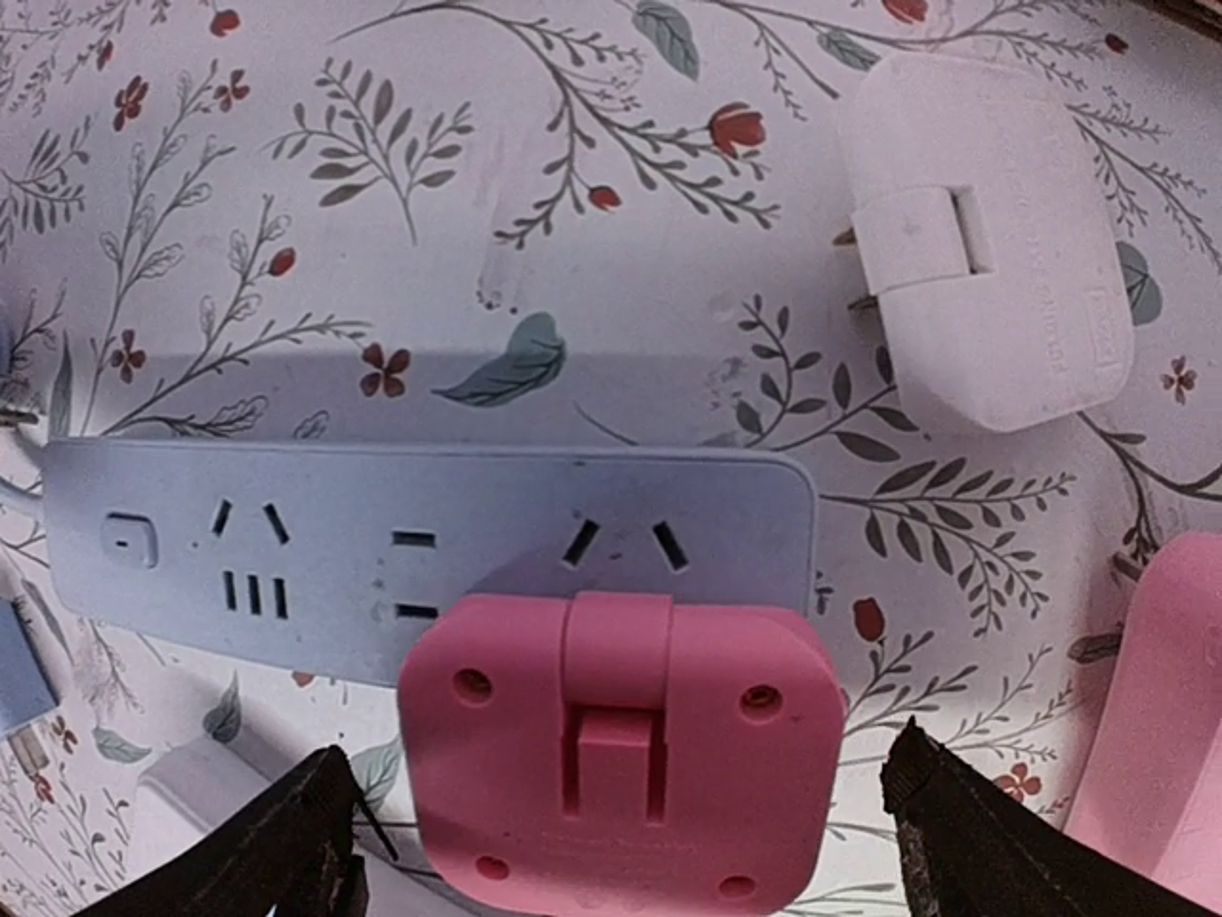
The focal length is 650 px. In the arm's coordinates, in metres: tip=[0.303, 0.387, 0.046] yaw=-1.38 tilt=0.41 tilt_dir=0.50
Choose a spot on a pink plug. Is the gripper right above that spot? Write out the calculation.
Pink plug: pixel (621, 755)
Going straight down, the gripper lands at: (622, 787)
Offset right in the picture ≈ 0.001 m
Offset up in the picture ≈ 0.011 m
Picture right, in the arm's axes = (cos(yaw), sin(yaw)) = (cos(-1.38), sin(-1.38)) = (0.190, -0.982)
Picture up, in the arm's axes = (-sin(yaw), cos(yaw)) = (0.982, 0.190)
Move = offset right · picture right + offset up · picture up = 0.001 · (0.190, -0.982) + 0.011 · (0.982, 0.190) = (0.011, 0.001) m
Target = tip + move = (0.303, 0.387) + (0.011, 0.001) = (0.314, 0.388) m
Length of the move = √(0.011² + 0.001²) = 0.011 m
Lined up (within 0.02 m)? 0.011 < 0.02, so yes
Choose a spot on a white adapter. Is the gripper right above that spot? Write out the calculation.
White adapter: pixel (984, 268)
Going straight down, the gripper lands at: (622, 787)
Offset right in the picture ≈ 0.058 m
Offset up in the picture ≈ 0.080 m
Picture right, in the arm's axes = (cos(yaw), sin(yaw)) = (cos(-1.38), sin(-1.38)) = (0.190, -0.982)
Picture up, in the arm's axes = (-sin(yaw), cos(yaw)) = (0.982, 0.190)
Move = offset right · picture right + offset up · picture up = 0.058 · (0.190, -0.982) + 0.080 · (0.982, 0.190) = (0.090, -0.042) m
Target = tip + move = (0.303, 0.387) + (0.090, -0.042) = (0.393, 0.345) m
Length of the move = √(0.090² + (-0.042)²) = 0.099 m
Lined up (within 0.02 m)? 0.099 ≥ 0.02, so no
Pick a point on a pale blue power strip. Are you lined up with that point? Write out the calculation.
Pale blue power strip: pixel (268, 554)
Going straight down, the gripper lands at: (622, 787)
Offset right in the picture ≈ -0.067 m
Offset up in the picture ≈ 0.035 m
Picture right, in the arm's axes = (cos(yaw), sin(yaw)) = (cos(-1.38), sin(-1.38)) = (0.190, -0.982)
Picture up, in the arm's axes = (-sin(yaw), cos(yaw)) = (0.982, 0.190)
Move = offset right · picture right + offset up · picture up = -0.067 · (0.190, -0.982) + 0.035 · (0.982, 0.190) = (0.022, 0.072) m
Target = tip + move = (0.303, 0.387) + (0.022, 0.072) = (0.325, 0.459) m
Length of the move = √(0.022² + 0.072²) = 0.075 m
Lined up (within 0.02 m)? 0.075 ≥ 0.02, so no
